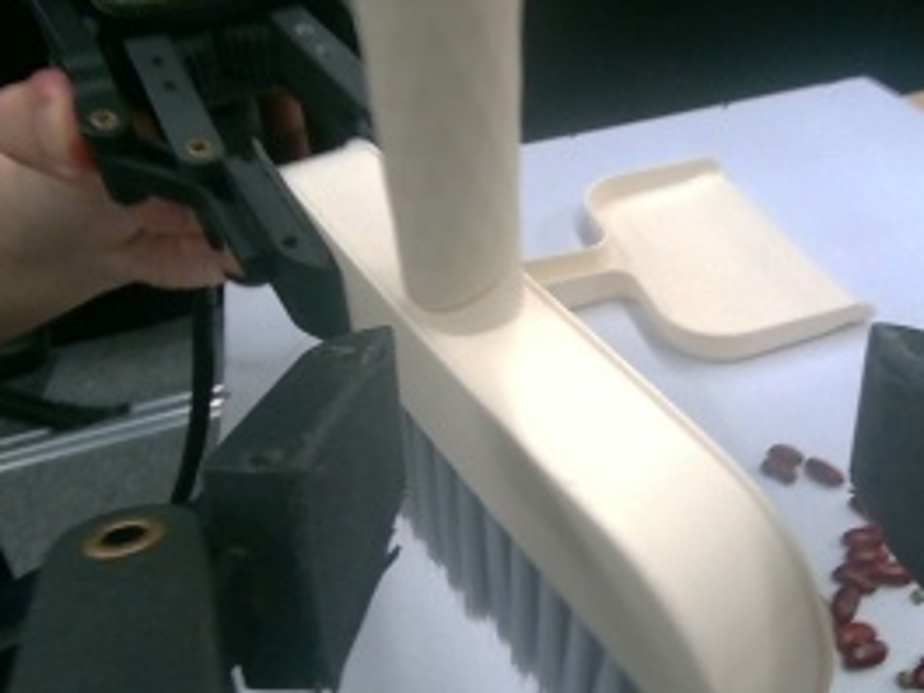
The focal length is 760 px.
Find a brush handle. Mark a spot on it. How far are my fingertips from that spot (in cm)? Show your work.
Where the fingertips would meet: pixel (636, 429), depth ~ 11.2 cm
Brush handle: pixel (435, 8), depth ~ 9.4 cm
Forward = object depth - fingertip depth = 9.4 - 11.2 = -1.8 cm
Right of the fingertips ~ -2.6 cm
Down from the fingertips ~ -5.3 cm
Distance = sqrt(forward**2 + right**2 + down**2) = sqrt((-1.8)**2 + (-2.6)**2 + (-5.3)**2) = 6.2 cm
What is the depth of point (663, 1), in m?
0.977
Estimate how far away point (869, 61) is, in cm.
121.3
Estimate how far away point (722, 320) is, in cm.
38.8
